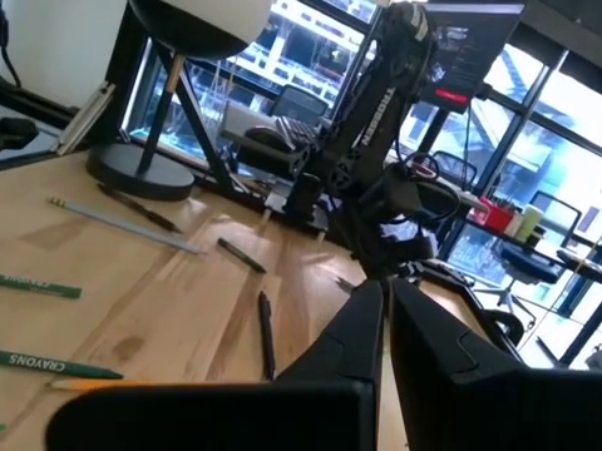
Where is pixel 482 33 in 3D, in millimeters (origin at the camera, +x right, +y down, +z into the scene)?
(478, -509, 1032)

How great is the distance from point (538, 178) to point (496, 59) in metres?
2.884

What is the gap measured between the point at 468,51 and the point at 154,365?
1087 mm

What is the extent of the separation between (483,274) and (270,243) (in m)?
3.287

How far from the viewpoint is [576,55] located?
2995mm

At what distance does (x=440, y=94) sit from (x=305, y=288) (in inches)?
32.15

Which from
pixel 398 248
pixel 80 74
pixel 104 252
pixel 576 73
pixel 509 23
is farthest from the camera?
pixel 576 73

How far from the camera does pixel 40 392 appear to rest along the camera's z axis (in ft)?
0.907

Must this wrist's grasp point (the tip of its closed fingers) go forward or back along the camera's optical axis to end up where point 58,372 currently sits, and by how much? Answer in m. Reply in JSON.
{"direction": "forward", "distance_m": 0.186}

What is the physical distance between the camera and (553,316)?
11.241 feet

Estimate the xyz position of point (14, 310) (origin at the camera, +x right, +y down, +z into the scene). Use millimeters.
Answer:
(-216, 64, 331)

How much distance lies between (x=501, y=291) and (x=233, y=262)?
326.6cm

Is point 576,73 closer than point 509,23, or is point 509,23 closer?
point 509,23

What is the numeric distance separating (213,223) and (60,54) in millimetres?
505

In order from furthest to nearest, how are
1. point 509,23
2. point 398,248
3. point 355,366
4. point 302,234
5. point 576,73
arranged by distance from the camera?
point 576,73 > point 509,23 > point 302,234 > point 398,248 > point 355,366

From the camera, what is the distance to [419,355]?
2.71 inches

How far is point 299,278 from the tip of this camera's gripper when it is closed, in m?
0.472

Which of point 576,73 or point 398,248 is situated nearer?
point 398,248

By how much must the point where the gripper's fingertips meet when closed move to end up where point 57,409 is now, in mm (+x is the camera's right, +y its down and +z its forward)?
(-175, 97, 165)

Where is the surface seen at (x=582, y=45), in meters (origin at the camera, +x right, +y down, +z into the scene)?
(2.182, -1.400, 2.944)

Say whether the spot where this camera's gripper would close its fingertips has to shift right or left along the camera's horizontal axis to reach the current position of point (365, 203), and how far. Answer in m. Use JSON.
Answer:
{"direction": "right", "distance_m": 0.069}

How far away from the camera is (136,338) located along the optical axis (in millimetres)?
351

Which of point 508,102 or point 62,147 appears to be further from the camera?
point 508,102

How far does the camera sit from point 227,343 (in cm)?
39.0

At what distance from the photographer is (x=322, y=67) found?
3.392m

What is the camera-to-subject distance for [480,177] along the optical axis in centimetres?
346.6

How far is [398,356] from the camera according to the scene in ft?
0.281
